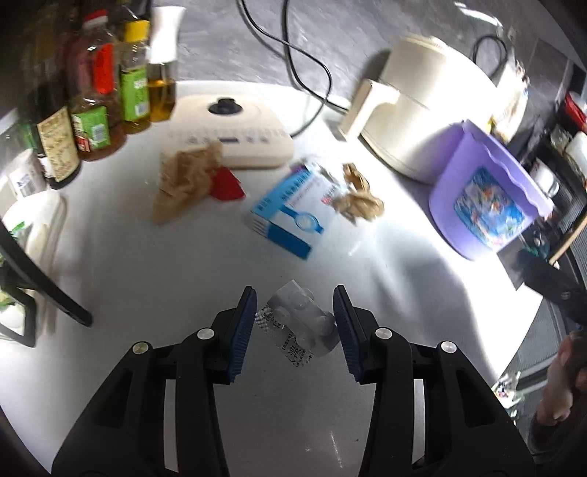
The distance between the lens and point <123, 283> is 0.143m.
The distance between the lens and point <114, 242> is 0.161m.
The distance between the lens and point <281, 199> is 0.213m.
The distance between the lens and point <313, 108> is 0.428m.
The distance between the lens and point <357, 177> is 0.256m.
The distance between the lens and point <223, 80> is 0.345m.
